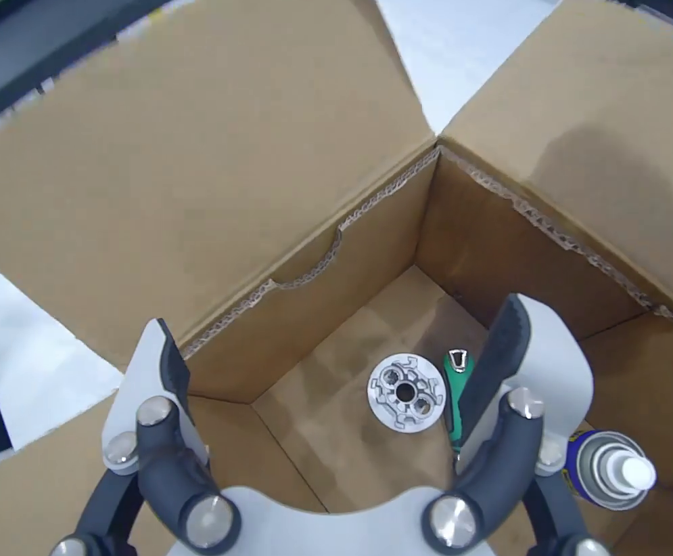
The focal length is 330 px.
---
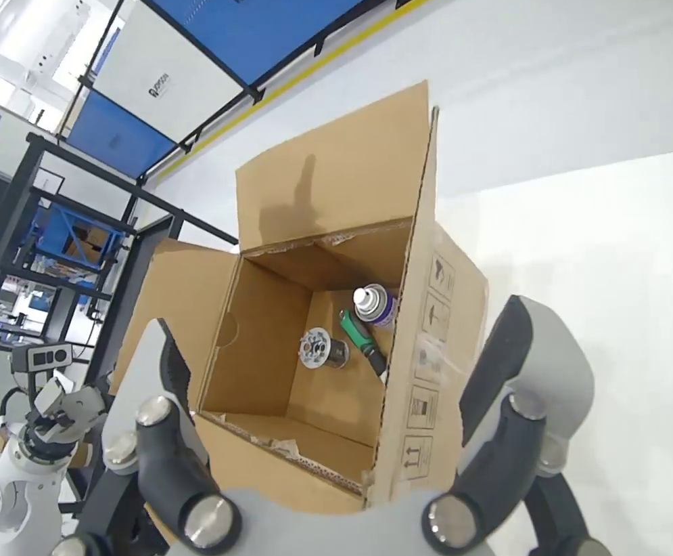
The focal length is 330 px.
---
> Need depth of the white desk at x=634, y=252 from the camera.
297 mm
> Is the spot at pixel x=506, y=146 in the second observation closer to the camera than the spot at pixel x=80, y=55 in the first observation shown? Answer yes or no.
no
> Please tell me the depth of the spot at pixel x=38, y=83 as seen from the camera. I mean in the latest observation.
3897 mm
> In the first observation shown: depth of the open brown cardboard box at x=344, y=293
271 mm
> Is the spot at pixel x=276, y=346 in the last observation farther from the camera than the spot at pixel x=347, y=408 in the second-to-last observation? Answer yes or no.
yes
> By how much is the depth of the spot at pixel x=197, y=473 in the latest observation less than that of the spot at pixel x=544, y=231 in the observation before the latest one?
114 mm
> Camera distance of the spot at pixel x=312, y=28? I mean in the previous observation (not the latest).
162 mm
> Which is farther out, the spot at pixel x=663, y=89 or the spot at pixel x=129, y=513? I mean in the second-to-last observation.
the spot at pixel x=663, y=89
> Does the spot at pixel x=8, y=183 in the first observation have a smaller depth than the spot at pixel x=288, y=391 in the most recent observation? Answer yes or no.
yes
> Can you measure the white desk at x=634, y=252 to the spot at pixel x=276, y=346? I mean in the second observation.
465 mm
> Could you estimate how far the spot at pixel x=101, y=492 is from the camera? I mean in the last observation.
71 mm
